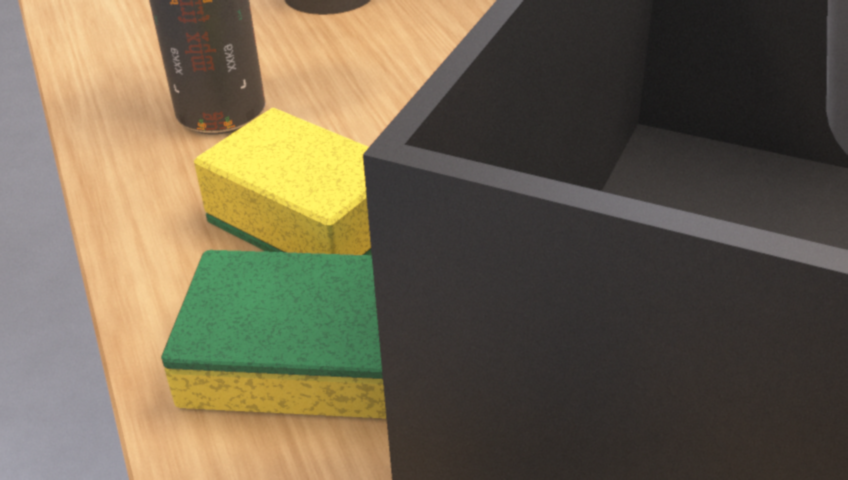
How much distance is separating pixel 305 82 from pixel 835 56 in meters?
0.36

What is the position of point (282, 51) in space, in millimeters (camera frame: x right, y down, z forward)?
(-91, -122, 654)

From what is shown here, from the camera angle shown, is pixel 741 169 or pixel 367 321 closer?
pixel 367 321

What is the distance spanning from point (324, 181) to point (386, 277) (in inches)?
7.57

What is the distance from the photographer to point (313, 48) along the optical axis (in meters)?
0.66

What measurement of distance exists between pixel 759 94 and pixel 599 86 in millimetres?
117

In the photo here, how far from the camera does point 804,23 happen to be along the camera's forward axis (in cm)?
49.5

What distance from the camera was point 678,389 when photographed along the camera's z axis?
0.27 metres

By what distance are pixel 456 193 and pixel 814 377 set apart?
9.9 cm

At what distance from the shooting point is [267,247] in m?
0.50

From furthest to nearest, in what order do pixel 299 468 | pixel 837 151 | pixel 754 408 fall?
pixel 837 151 → pixel 299 468 → pixel 754 408

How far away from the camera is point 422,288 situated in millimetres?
287

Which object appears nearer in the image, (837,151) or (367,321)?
(367,321)

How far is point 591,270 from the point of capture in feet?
0.84

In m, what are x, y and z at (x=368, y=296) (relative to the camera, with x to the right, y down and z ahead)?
(-0.023, 0.024, 0.428)

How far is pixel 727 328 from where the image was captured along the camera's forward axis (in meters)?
0.25

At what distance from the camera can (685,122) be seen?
55.7cm
